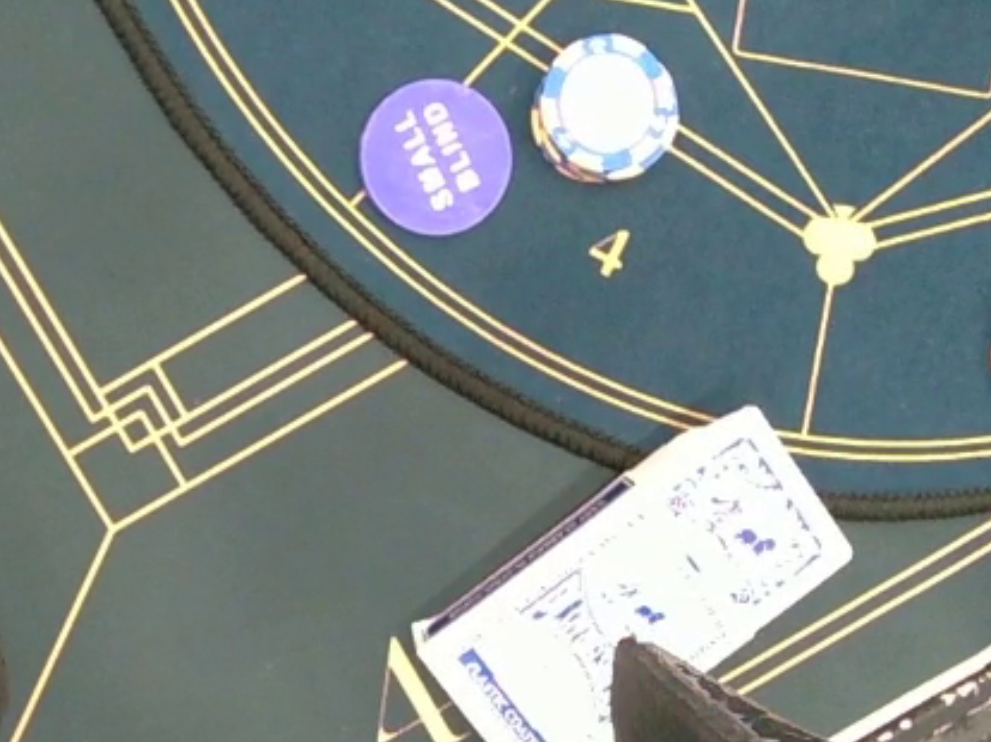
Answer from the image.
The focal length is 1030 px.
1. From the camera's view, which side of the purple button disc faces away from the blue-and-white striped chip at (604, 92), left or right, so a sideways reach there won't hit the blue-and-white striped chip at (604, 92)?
Left.
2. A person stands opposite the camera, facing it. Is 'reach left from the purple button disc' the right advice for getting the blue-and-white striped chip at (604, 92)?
Yes.
